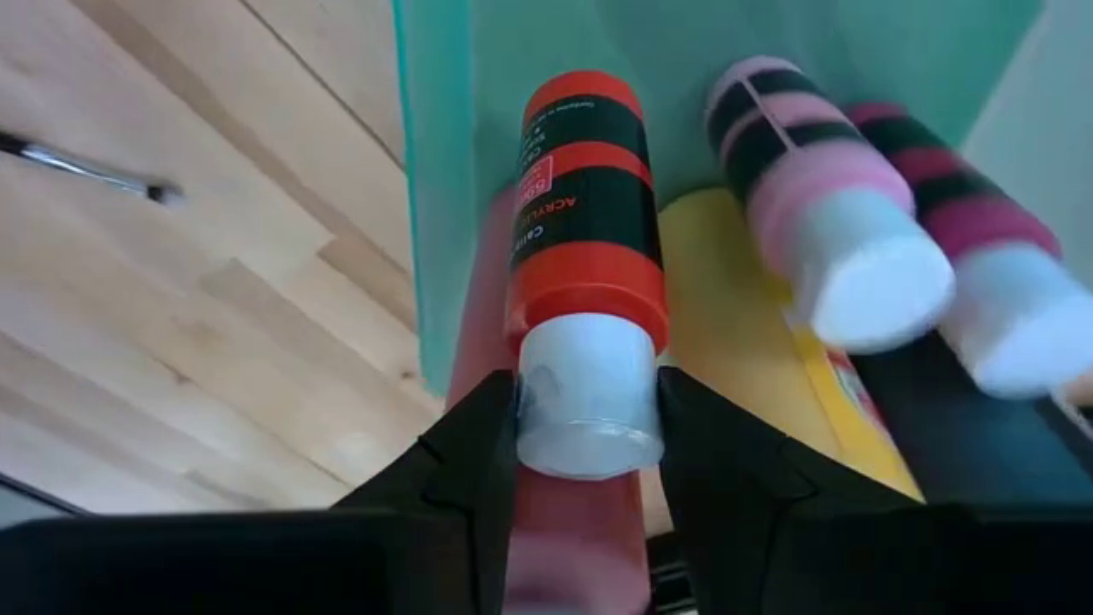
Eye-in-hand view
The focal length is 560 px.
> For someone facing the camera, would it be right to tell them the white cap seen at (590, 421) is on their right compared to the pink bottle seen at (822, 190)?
yes
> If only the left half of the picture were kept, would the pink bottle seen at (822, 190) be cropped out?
yes
